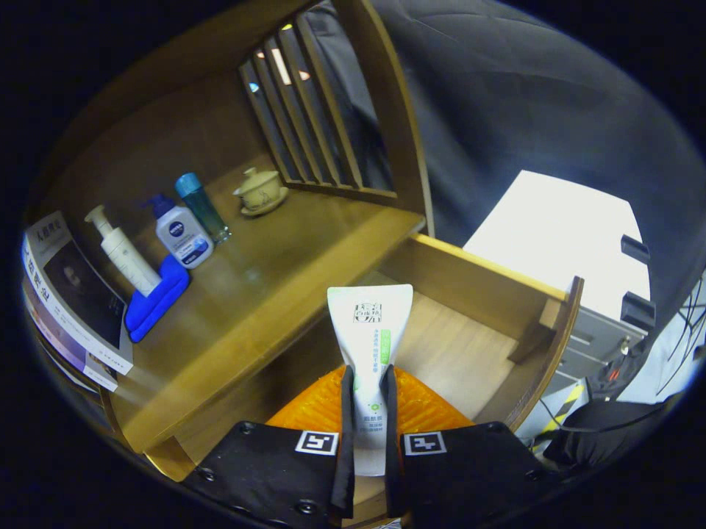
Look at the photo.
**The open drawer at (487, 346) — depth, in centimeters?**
21.9 cm

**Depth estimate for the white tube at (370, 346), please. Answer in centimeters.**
12.9 cm

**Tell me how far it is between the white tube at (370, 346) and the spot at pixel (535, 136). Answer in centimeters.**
83.5 cm

